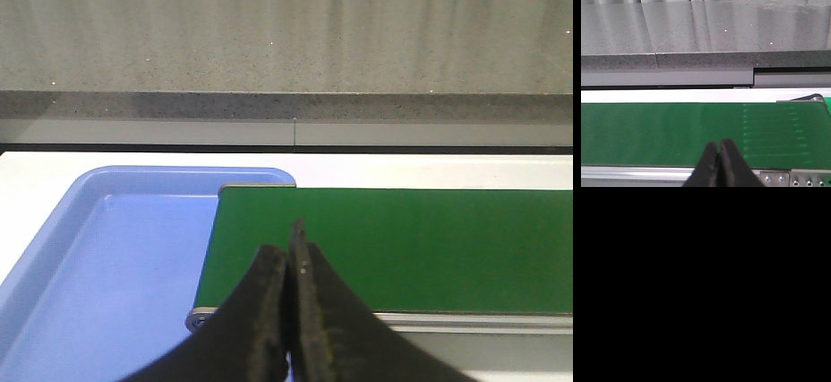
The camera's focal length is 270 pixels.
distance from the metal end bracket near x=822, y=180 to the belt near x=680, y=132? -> 0.191 meters
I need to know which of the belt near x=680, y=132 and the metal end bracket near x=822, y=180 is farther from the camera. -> The belt
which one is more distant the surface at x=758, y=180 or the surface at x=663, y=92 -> The surface at x=663, y=92
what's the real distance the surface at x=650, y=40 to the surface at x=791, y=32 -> 0.357 meters
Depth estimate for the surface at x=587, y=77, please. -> 0.665 meters
